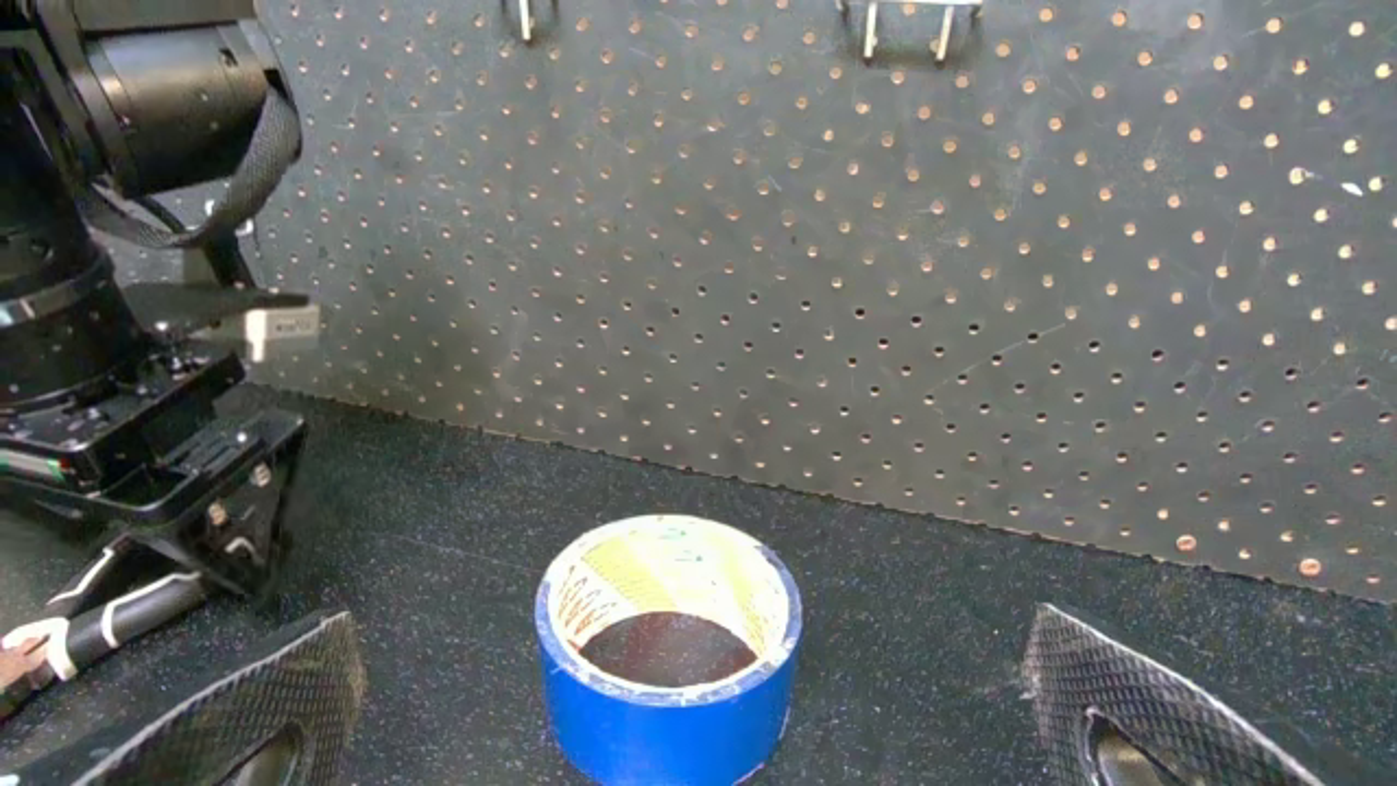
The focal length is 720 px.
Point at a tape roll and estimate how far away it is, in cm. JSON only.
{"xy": [658, 566], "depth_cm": 29.8}
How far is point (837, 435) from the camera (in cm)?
36.7
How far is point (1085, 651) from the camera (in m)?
0.084
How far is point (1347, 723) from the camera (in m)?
0.271
